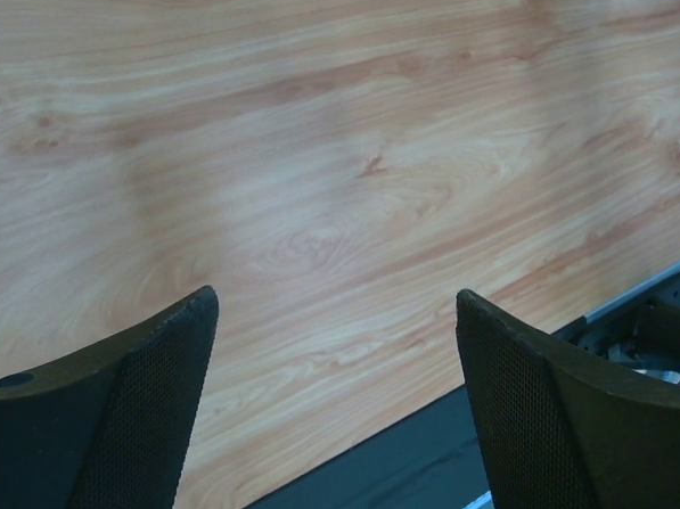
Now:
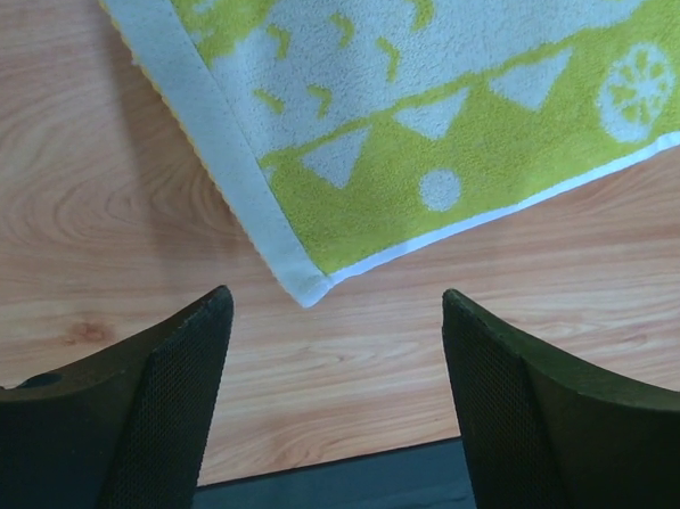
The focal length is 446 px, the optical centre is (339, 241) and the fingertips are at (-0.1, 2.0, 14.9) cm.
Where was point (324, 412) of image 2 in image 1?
[220, 461]
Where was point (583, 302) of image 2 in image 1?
[363, 327]
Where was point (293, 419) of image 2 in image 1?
[200, 472]
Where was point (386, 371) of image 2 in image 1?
[251, 414]
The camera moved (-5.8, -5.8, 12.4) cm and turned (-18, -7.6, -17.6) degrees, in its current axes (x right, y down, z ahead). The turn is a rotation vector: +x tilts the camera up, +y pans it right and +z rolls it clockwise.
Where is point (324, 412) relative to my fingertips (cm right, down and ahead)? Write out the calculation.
Same point in image 1: (220, 461)
Lens distortion: small
With the camera's turn undone = (220, 461) rotated by (18, 7.6, 17.6) degrees = (255, 272)
Parallax in y = 272 - 412 = -140 px
Pixels from centre = 272 - 241 = 31 px
Depth = (focal length * move down - pixels from centre * move ahead) / parallax = (446 * (-5.8) - 31 * 12.4) / (-140) = (-2586.8 - 384.4) / (-140) = -2971.2 / (-140) = 21.2 cm
Right of the camera = (x - centre x) * depth / focal length = (324 - 339) * 21.2 / 446 = -0.7 cm
Down from the camera = (y - centre y) * depth / focal length = (412 - 241) * 21.2 / 446 = 8.1 cm
Offset = (right, down, depth) - fingertips = (-0.7, 8.1, 21.2) - (-0.1, 2.0, 14.9) = (-0.6, 6.1, 6.3) cm
Would closing now pinch that exact spot? no
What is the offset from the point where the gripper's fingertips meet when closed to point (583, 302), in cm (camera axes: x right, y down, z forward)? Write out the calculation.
Same point in image 1: (363, 327)
Lens distortion: small
With the camera's turn undone = (363, 327) rotated by (18, 7.6, 17.6) degrees = (416, 200)
Parallax in x = 416 - 583 = -167 px
Pixels from centre = 416 - 339 = 77 px
Depth = (focal length * move right - pixels from centre * move ahead) / parallax = (446 * (-5.8) - 77 * 12.4) / (-167) = (-2586.8 - 954.8) / (-167) = -3541.6 / (-167) = 21.2 cm
Right of the camera ~ 11.8 cm
Down from the camera ~ 2.9 cm
Offset = (right, down, depth) - fingertips = (11.8, 2.9, 21.2) - (-0.1, 2.0, 14.9) = (11.9, 0.9, 6.3) cm
Would closing now pinch that exact spot? no
